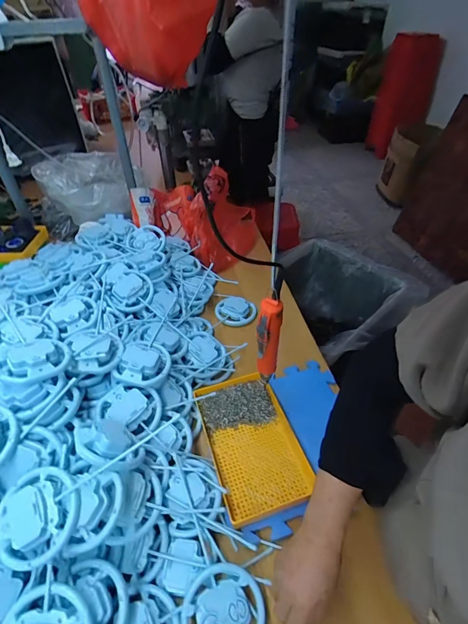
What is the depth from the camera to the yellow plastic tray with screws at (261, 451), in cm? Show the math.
Edges: (231, 378), (276, 512)
Actual size across the line of sight ≈ 25.3 cm
Apparent size = √((276 - 231)² + (512 - 378)²) = 141 px
Focal length ≈ 340 px
Depth = focal length × actual size / apparent size = 340 × 25.3 / 141 = 61.0 cm
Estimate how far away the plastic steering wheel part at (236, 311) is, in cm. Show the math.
Edges: (214, 311), (257, 311)
Actual size across the line of sight ≈ 11.1 cm
Apparent size = 257 - 214 = 43 px
Depth = focal length × actual size / apparent size = 340 × 11.1 / 43 = 87.8 cm
